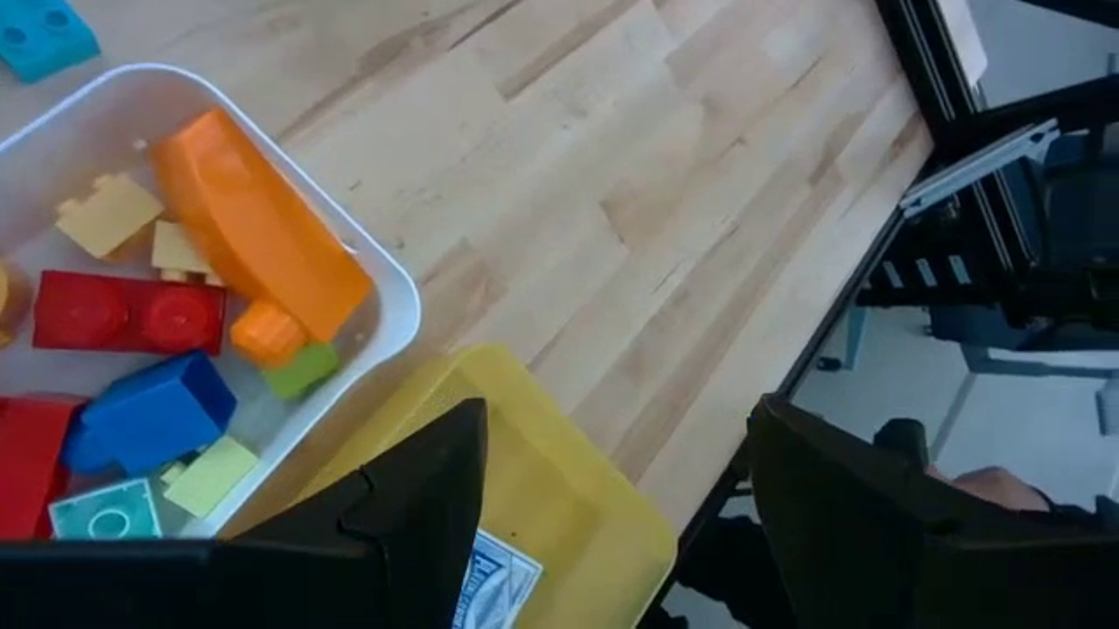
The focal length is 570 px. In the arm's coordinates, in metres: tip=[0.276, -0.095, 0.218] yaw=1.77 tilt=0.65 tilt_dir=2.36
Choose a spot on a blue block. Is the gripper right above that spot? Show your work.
Blue block: pixel (161, 413)
Going straight down, the gripper lands at: (391, 364)
Error right in the image ≈ -0.083 m
Error up in the image ≈ -0.017 m
Image right, in the arm's axes = (cos(yaw), sin(yaw)) = (cos(1.77), sin(1.77)) = (-0.198, 0.980)
Image up, in the arm's axes = (-sin(yaw), cos(yaw)) = (-0.980, -0.198)
Move = error right × image right + error up × image up = -0.083 × (-0.198, 0.980) + (-0.017) × (-0.980, -0.198) = (0.033, -0.078) m
Goal = tip + move = (0.276, -0.095) + (0.033, -0.078) = (0.309, -0.173) m
Distance to move = √(0.033² + (-0.078)²) = 0.085 m
Lined up (within 0.02 m)? 0.085 ≥ 0.02, so no
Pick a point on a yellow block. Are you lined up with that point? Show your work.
Yellow block: pixel (200, 486)
Going straight down, the gripper lands at: (391, 364)
Error right in the image ≈ -0.071 m
Error up in the image ≈ -0.050 m
Image right, in the arm's axes = (cos(yaw), sin(yaw)) = (cos(1.77), sin(1.77)) = (-0.198, 0.980)
Image up, in the arm's axes = (-sin(yaw), cos(yaw)) = (-0.980, -0.198)
Move = error right × image right + error up × image up = -0.071 × (-0.198, 0.980) + (-0.050) × (-0.980, -0.198) = (0.063, -0.060) m
Goal = tip + move = (0.276, -0.095) + (0.063, -0.060) = (0.339, -0.155) m
Distance to move = √(0.063² + (-0.060)²) = 0.087 m
Lined up (within 0.02 m)? 0.087 ≥ 0.02, so no
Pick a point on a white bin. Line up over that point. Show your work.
White bin: pixel (83, 142)
Going straight down, the gripper lands at: (391, 364)
Error right in the image ≈ -0.105 m
Error up in the image ≈ 0.085 m
Image right, in the arm's axes = (cos(yaw), sin(yaw)) = (cos(1.77), sin(1.77)) = (-0.198, 0.980)
Image up, in the arm's axes = (-sin(yaw), cos(yaw)) = (-0.980, -0.198)
Move = error right × image right + error up × image up = -0.105 × (-0.198, 0.980) + 0.085 × (-0.980, -0.198) = (-0.063, -0.120) m
Goal = tip + move = (0.276, -0.095) + (-0.063, -0.120) = (0.213, -0.215) m
Distance to move = √((-0.063)² + (-0.120)²) = 0.136 m
Lined up already (within 0.02 m)? 0.136 ≥ 0.02, so no
